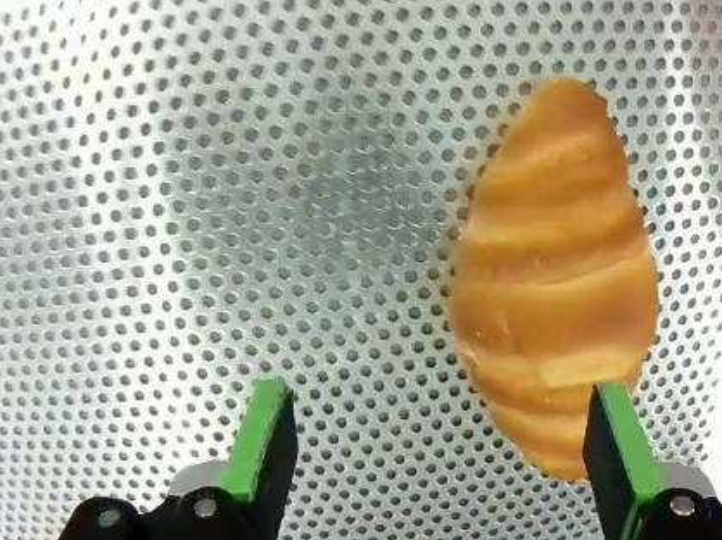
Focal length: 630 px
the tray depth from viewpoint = 20.0 centimetres
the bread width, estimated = 6.6 centimetres
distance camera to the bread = 18.4 centimetres
